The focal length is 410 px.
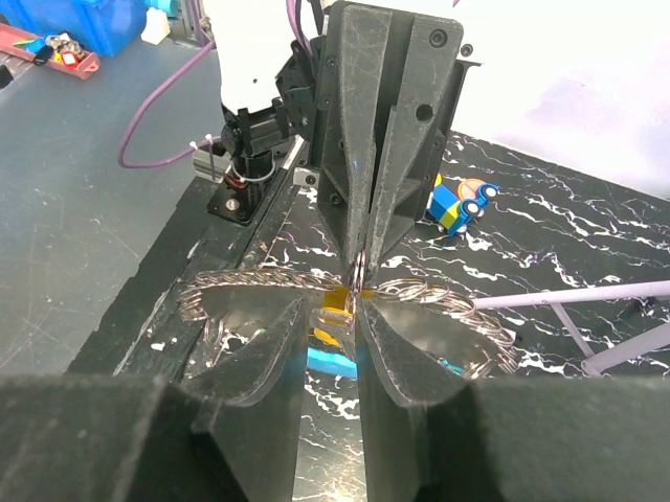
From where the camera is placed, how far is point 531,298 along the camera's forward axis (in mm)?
458

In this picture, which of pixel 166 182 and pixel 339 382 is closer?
pixel 339 382

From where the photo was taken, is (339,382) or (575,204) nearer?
(339,382)

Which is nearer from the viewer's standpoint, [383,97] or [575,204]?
[383,97]

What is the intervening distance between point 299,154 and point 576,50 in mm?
468

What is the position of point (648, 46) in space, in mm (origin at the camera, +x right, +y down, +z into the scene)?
(464, -310, 603)

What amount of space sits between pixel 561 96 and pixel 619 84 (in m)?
0.082

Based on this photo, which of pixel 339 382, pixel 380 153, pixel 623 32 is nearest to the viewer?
pixel 380 153

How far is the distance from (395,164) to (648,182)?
0.838m

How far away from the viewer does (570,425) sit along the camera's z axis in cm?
3.1

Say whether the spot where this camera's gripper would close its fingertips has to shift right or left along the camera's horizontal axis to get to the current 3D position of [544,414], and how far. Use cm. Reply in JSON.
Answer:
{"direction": "right", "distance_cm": 1.8}

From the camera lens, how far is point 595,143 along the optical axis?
2.458 feet

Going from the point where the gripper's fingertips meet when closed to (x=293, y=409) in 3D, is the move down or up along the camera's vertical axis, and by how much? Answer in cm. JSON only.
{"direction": "down", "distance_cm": 2.1}

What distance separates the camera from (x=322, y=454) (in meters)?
0.464

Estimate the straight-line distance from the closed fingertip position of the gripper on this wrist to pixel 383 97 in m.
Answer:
0.101

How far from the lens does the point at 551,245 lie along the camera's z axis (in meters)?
0.656

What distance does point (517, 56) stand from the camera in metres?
0.674

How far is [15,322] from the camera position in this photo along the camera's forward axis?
49.6 centimetres

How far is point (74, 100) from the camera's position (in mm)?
690

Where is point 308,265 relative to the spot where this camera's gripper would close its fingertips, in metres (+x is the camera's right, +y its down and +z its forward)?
(-0.037, -0.006, 0.435)

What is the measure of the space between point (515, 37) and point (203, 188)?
550 millimetres

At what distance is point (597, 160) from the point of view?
2.541 feet

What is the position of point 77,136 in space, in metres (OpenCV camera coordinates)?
(-0.415, -0.191, 0.654)

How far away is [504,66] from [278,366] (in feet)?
2.490

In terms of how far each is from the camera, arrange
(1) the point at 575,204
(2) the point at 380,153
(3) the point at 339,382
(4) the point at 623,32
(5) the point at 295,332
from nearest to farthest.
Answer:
1. (5) the point at 295,332
2. (2) the point at 380,153
3. (3) the point at 339,382
4. (4) the point at 623,32
5. (1) the point at 575,204

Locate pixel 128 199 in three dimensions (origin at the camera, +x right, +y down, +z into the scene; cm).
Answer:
(-30.7, -8.3, 60.4)

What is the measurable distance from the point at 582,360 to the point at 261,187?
0.524 metres
